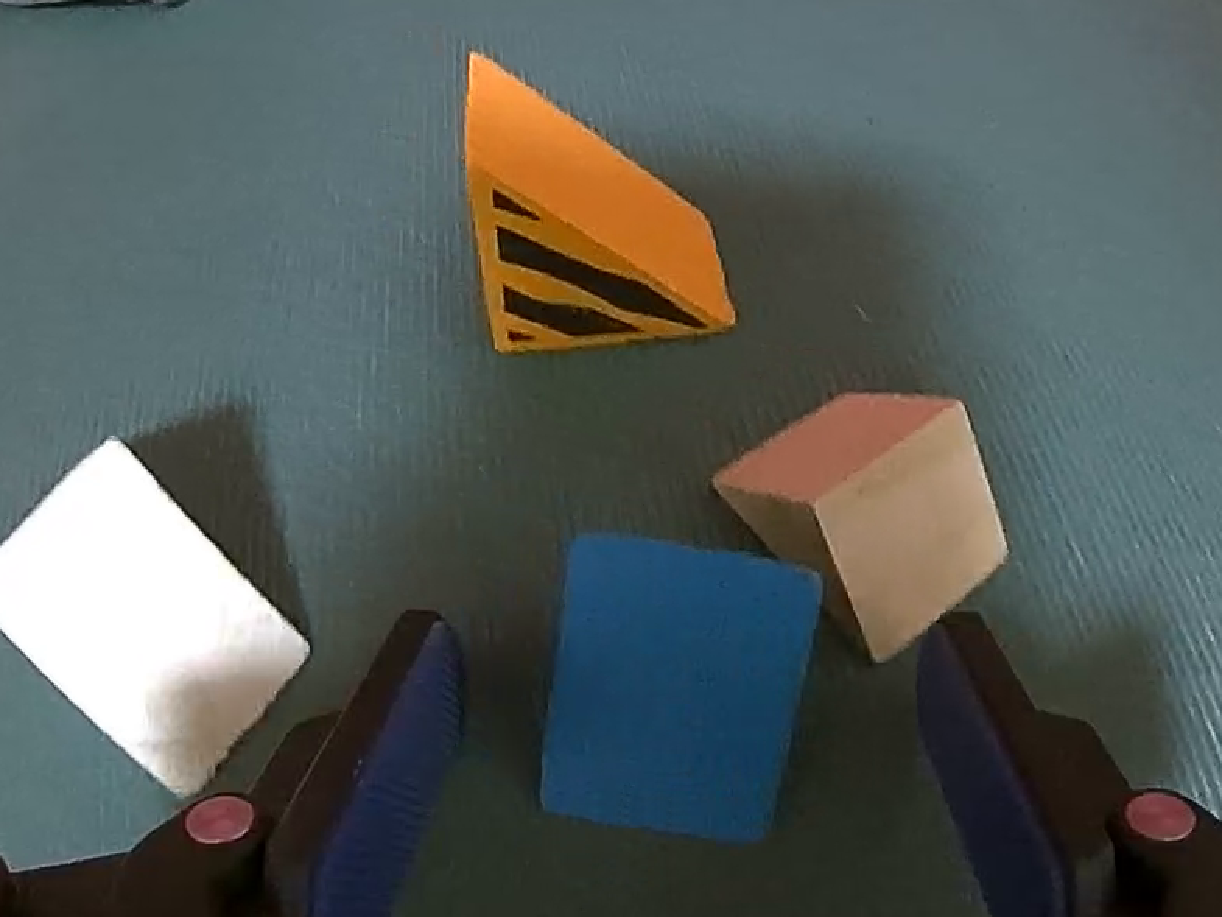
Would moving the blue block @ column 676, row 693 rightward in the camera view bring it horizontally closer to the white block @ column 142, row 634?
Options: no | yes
no
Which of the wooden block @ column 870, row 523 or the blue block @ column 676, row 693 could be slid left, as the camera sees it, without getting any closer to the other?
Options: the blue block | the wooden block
the blue block
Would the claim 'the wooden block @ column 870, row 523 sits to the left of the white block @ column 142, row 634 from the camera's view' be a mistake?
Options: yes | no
yes
